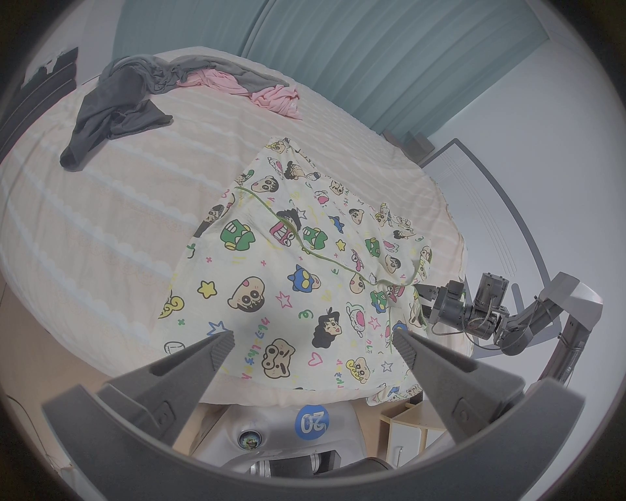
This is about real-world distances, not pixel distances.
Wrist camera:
measured distance pixel <323, 131> to pixel <358, 142> - 25.2 centimetres
pixel <253, 137> compared to pixel <358, 142>, nearer - Pixel <253, 137>
pixel <253, 137> → pixel <307, 211> length - 23.7 centimetres
